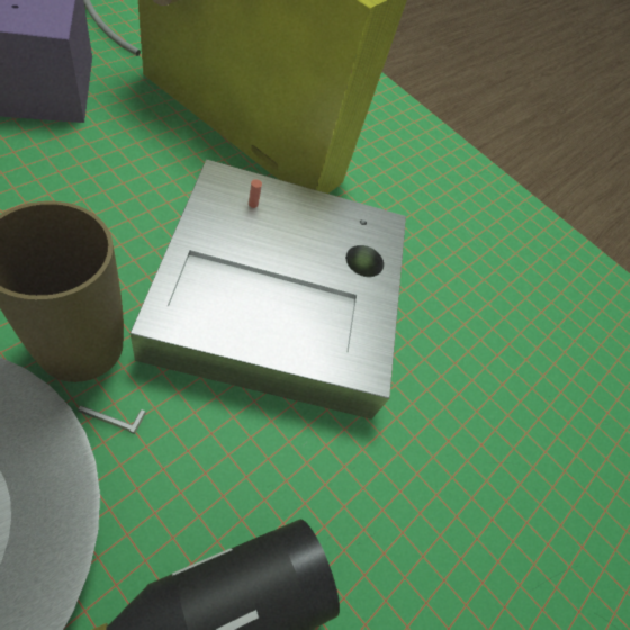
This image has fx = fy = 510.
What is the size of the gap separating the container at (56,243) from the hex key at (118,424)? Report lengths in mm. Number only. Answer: 15
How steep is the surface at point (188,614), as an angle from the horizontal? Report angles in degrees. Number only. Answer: 10
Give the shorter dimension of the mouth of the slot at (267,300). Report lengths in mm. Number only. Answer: 43
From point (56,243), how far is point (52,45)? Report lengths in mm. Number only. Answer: 170
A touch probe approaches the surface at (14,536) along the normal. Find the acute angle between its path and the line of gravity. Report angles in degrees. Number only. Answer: 22
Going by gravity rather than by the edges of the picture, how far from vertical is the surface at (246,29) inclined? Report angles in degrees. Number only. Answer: 0
